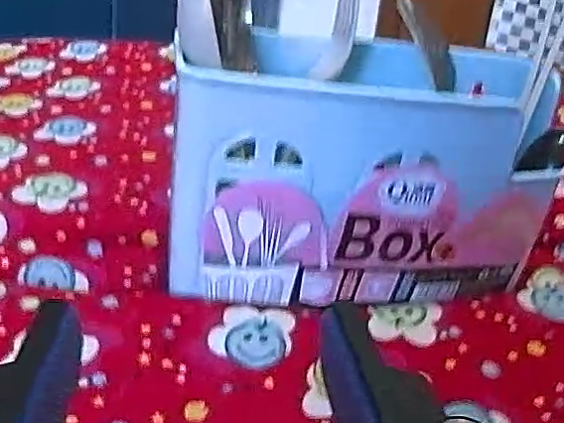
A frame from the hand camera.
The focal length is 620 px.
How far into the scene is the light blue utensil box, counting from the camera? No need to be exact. 248 millimetres
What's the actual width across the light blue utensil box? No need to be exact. 125 millimetres
